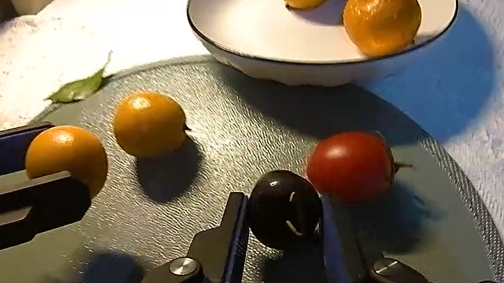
Scanning the photo bottom row first and moving up, which gets encountered earlier, the small orange at (381, 17) or the red tomato at (350, 166)? Answer: the red tomato
Could the gripper sweep through the whole left half of the photo and hit the red tomato at (350, 166)? Answer: no
Of the two upright gridlines in a rule-of-thirds overlay, which one, right or left, is more distant from the small orange at (381, 17)? Answer: left
